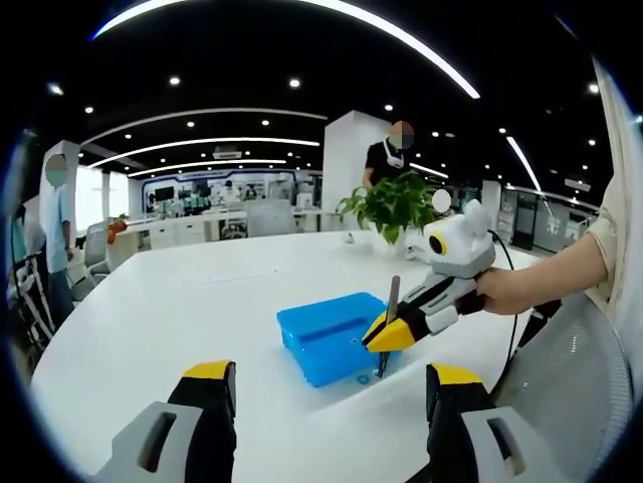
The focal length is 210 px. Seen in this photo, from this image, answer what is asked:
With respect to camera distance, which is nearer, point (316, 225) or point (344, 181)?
point (344, 181)

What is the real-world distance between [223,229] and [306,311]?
463.1 centimetres

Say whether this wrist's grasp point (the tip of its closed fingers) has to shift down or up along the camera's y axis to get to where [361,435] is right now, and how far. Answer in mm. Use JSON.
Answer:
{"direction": "down", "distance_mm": 118}

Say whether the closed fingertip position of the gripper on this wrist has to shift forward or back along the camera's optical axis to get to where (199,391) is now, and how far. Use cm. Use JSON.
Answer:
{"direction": "back", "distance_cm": 5.3}

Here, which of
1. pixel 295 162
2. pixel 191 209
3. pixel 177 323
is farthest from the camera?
pixel 295 162

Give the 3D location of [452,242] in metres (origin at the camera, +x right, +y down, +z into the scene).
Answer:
(0.124, -0.020, 0.195)

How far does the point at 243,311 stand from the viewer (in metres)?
0.390

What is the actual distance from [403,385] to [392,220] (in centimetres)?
60.0

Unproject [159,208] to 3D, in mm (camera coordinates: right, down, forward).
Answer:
(-4352, -1323, 3851)

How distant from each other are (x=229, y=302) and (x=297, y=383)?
269 millimetres

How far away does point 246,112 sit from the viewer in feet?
9.952

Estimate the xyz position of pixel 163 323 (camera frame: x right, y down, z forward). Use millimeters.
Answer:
(-331, 120, 302)

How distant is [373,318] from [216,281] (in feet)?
1.390

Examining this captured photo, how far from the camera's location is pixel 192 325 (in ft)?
1.040

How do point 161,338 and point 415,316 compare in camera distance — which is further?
point 161,338

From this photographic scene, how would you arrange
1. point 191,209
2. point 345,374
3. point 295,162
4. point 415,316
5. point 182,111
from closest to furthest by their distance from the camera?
1. point 415,316
2. point 345,374
3. point 182,111
4. point 191,209
5. point 295,162

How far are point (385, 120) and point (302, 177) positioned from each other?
8.605 ft

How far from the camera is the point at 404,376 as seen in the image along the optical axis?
244mm

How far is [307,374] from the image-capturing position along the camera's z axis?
0.741 feet

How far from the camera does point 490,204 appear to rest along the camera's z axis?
14.255ft

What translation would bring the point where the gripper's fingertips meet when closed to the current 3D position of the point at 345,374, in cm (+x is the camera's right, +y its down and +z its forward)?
(1.2, 8.6, 12.8)

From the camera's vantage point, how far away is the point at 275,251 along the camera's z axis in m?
0.849

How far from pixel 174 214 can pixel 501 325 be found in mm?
5844

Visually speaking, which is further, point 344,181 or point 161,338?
point 344,181

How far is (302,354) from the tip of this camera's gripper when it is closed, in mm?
122

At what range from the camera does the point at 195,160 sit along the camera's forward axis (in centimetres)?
422.6

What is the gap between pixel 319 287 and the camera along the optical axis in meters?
0.524
